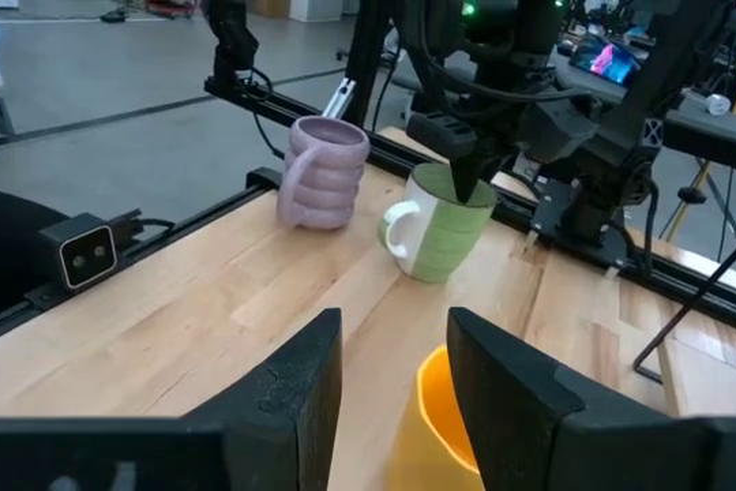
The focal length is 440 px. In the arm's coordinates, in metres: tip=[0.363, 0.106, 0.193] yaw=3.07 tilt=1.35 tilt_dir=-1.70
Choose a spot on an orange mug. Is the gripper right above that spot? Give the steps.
Orange mug: at (436, 404)
Spot straight below the gripper: below the picture
Gap right in the picture ~ 0.080 m
Gap up in the picture ~ 0.101 m
Picture right, in the arm's axes = (cos(yaw), sin(yaw)) = (cos(3.07), sin(3.07)) = (-0.997, 0.072)
Picture up, in the arm's axes = (-sin(yaw), cos(yaw)) = (-0.072, -0.997)
Move = gap right * picture right + gap up * picture up = 0.080 * (-0.997, 0.072) + 0.101 * (-0.072, -0.997) = (-0.087, -0.095) m
Target = tip + move = (0.363, 0.106) + (-0.087, -0.095) = (0.276, 0.011) m
Length of the move = sqrt((-0.087)**2 + (-0.095)**2) = 0.129 m
Lined up (within 0.02 m)? 0.129 >= 0.02, so no
